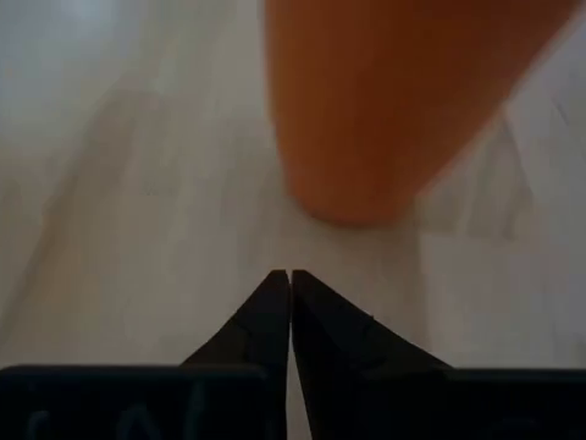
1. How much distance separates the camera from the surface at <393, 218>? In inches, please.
Close to 6.1 in.
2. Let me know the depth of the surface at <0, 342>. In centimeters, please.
Close to 11.8 cm.
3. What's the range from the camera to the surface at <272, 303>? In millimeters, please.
82 mm from the camera.
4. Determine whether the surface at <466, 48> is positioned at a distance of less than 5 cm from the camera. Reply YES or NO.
NO.
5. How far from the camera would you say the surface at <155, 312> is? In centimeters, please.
I'd estimate 12.9 cm.
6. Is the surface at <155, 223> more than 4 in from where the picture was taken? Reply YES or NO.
YES.
